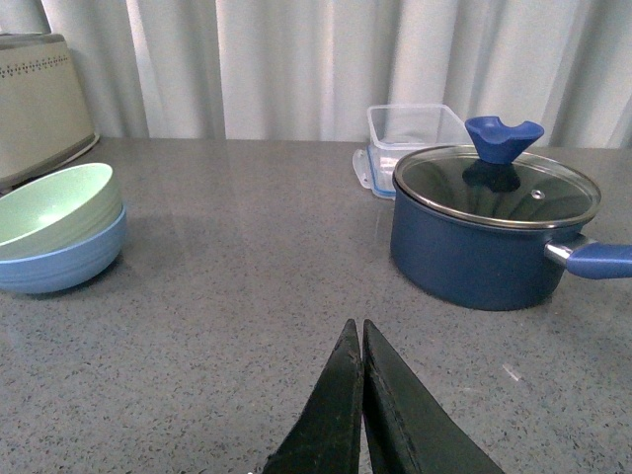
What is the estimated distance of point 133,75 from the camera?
27.02 inches

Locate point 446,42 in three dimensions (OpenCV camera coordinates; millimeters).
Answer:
(204, -312, 611)

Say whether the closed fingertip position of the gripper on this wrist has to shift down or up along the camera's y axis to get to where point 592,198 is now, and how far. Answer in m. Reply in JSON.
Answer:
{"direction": "up", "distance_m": 0.056}

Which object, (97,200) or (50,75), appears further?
(50,75)

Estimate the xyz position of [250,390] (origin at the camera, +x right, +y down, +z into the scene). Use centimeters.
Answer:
(-4.3, 9.8, 25.8)

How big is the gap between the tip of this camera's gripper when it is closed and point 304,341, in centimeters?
20.2

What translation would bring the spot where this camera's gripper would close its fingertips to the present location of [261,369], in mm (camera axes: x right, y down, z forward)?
(-46, 66, 172)

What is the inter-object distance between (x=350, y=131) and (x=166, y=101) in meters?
0.331

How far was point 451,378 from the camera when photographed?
26.5 centimetres

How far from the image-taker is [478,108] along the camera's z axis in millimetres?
682

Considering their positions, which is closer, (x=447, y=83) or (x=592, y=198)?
(x=592, y=198)

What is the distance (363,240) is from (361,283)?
7.6 cm

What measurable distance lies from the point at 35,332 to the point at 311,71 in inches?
21.70

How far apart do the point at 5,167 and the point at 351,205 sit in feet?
1.487

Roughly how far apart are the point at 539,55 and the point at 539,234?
48.3cm

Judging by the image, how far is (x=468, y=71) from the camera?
2.156 feet

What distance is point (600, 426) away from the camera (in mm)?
234

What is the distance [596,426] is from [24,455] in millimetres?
335

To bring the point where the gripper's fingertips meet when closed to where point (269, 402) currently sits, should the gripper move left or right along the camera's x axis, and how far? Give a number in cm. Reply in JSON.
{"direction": "left", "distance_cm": 3.8}

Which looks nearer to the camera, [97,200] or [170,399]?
[170,399]

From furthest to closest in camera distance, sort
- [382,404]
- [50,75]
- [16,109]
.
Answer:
[50,75] > [16,109] > [382,404]

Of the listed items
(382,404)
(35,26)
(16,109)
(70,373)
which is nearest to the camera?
(382,404)

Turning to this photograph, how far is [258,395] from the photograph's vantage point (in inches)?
10.00

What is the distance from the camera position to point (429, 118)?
2.204 feet

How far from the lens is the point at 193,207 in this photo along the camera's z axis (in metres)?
0.489

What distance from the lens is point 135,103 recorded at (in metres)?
0.719

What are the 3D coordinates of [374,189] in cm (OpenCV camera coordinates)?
(7.6, -6.9, 51.5)
